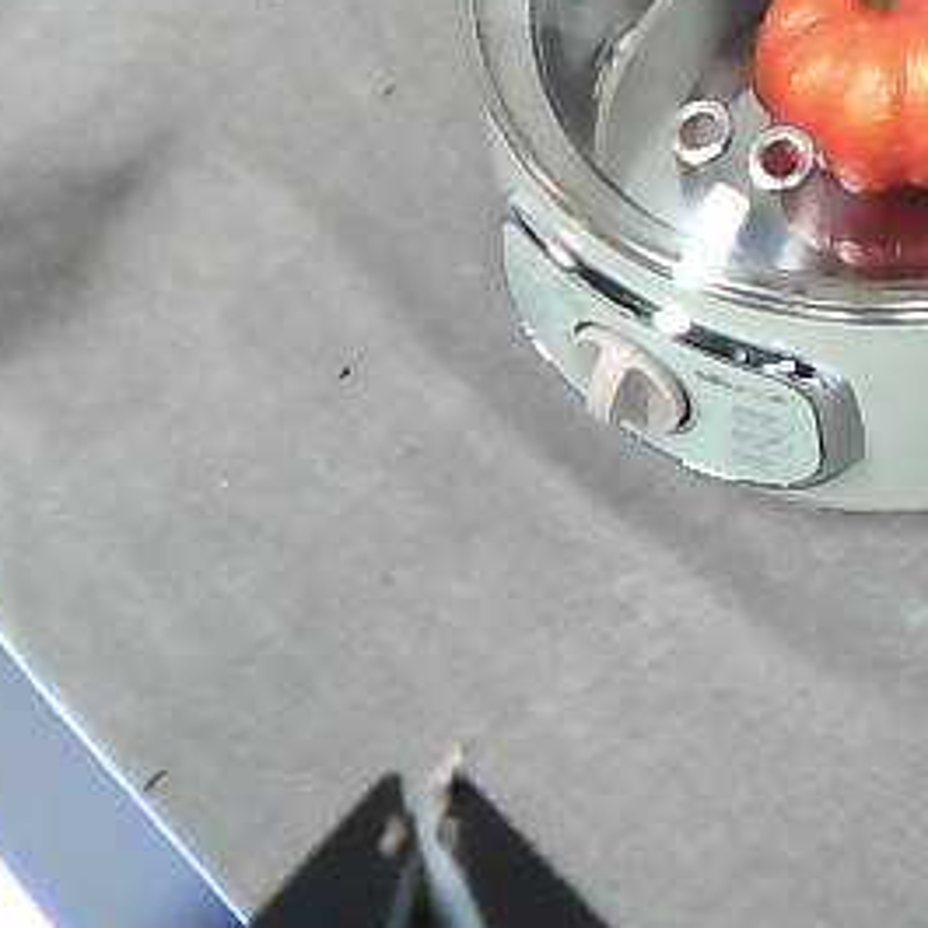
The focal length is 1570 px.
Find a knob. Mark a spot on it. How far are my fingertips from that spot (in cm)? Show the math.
Where the fingertips would meet: pixel (422, 813), depth ≈ 13.4 cm
Knob: pixel (632, 390), depth ≈ 43.9 cm
Forward = object depth − fingertip depth = 43.9 − 13.4 = 30.5 cm
Right of the fingertips ≈ 5.8 cm
Down from the fingertips ≈ -5.9 cm
Total distance = √(forward² + right² + down²) = √(30.5² + 5.8² + (-5.9)²) = 31.6 cm
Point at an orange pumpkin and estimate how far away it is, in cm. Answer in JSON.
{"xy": [905, 92], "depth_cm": 44.4}
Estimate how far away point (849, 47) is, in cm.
44.8
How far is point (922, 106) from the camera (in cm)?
44.4
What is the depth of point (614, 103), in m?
0.526
